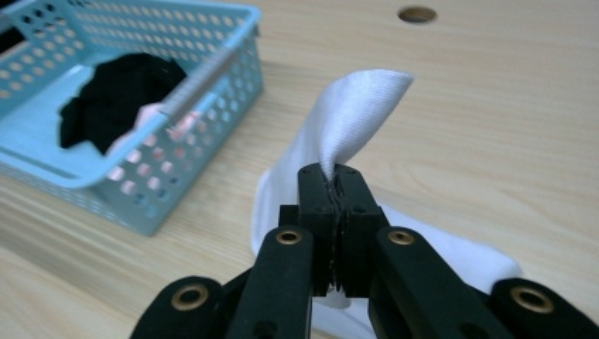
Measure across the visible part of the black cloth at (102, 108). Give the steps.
True size ~ 13.1 cm
Edges: (62, 147), (156, 57)
Size in pixels = sqrt((156 - 62)**2 + (147 - 57)**2) = 130 px
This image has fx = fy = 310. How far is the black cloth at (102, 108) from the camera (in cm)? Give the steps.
Depth = focal length * true size / size in pixels = 310 * 13.1 / 130 = 31.2 cm
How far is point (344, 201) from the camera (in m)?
0.08
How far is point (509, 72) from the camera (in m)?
0.31
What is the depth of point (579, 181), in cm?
22.9
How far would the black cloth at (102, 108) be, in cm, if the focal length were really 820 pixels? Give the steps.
Depth = focal length * true size / size in pixels = 820 * 13.1 / 130 = 82.6 cm
